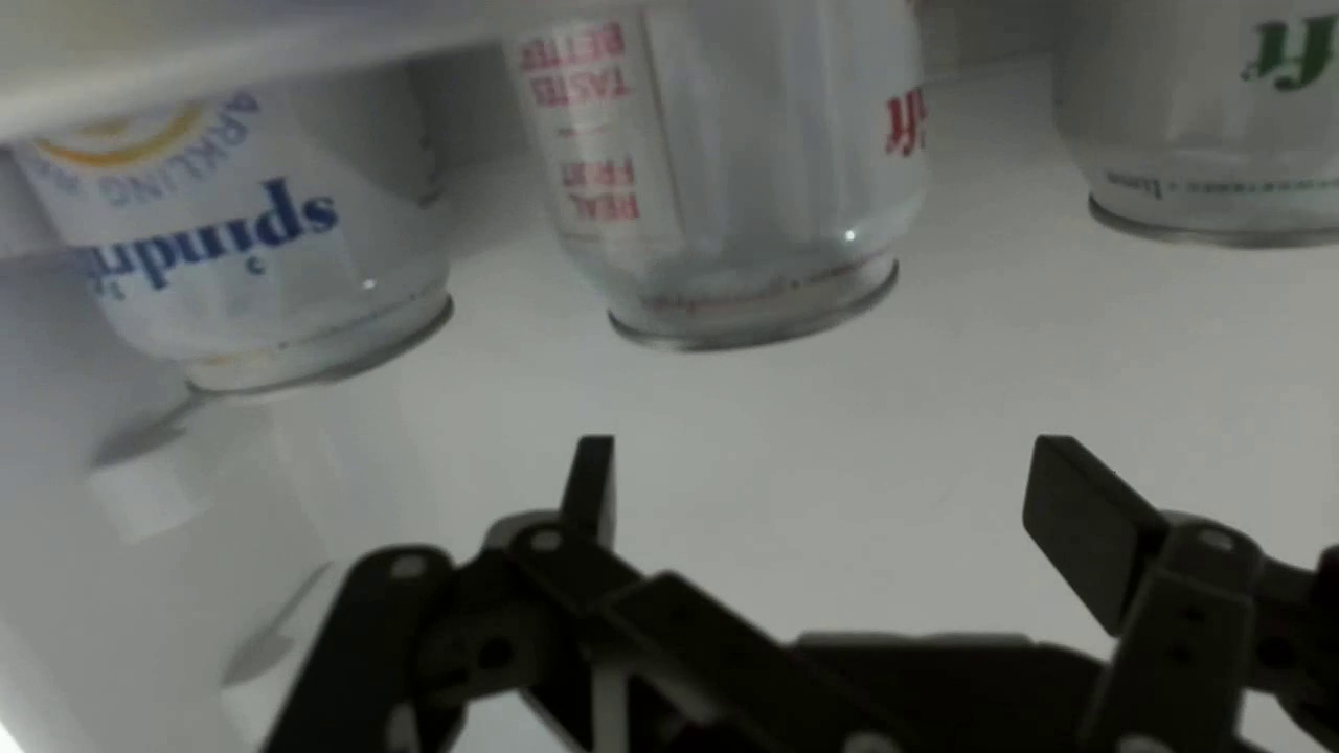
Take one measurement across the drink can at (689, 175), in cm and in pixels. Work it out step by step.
Real size ≈ 5.7 cm
Opposite edges: (548, 196), (924, 142)
Size in pixels = √((924 - 548)² + (196 - 142)²) = 380 px
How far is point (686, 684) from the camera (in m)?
0.082
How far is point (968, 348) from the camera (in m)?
0.191
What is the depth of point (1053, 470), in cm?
15.0
